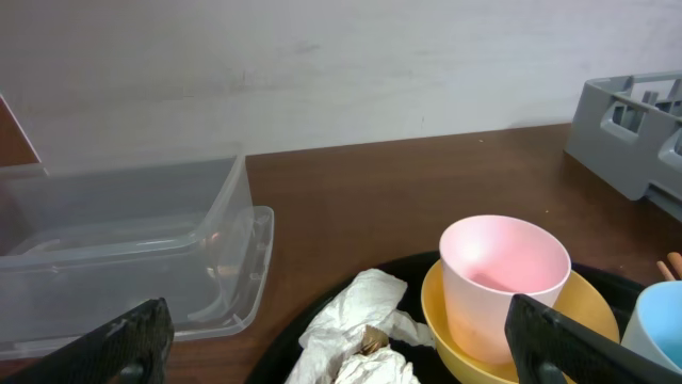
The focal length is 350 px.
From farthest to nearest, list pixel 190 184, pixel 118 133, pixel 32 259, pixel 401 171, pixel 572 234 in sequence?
pixel 118 133
pixel 401 171
pixel 190 184
pixel 572 234
pixel 32 259

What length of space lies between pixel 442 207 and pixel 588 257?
0.515 ft

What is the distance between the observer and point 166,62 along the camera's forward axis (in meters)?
0.55

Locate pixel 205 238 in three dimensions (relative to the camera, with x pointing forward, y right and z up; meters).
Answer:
(0.254, -0.101, -0.033)

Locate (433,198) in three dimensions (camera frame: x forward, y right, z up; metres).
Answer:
(0.449, 0.118, -0.007)

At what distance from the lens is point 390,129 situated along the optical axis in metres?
0.62

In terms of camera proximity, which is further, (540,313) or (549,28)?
(549,28)

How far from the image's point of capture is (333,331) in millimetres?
262

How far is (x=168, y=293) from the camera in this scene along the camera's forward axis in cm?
28.4

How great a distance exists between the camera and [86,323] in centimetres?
30.2

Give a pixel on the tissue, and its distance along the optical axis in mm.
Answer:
(362, 324), 266 mm

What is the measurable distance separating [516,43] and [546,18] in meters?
0.05

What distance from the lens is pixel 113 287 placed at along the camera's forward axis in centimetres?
27.5

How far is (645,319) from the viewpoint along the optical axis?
0.615 ft

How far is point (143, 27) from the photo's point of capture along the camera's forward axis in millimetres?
525

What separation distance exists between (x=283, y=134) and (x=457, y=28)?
1.095 ft

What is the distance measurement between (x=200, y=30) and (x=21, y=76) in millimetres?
306

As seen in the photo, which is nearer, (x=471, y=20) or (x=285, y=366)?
(x=285, y=366)
